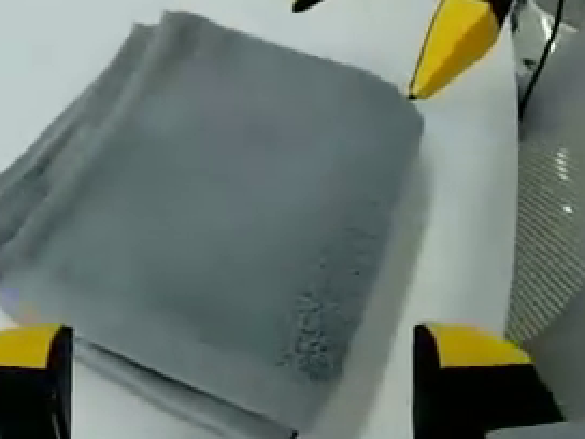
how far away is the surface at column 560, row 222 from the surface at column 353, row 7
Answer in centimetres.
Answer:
Estimated: 24.5 cm.
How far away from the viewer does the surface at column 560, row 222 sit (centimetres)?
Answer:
Somewhere near 24.6 cm.
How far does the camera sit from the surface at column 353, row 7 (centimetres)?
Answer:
Maybe 35.9 cm.
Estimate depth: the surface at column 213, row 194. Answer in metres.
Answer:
Somewhere near 0.189 m.
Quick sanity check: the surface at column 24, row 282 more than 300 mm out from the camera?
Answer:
No
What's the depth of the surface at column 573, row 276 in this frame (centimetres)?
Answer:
22.1 cm from the camera.
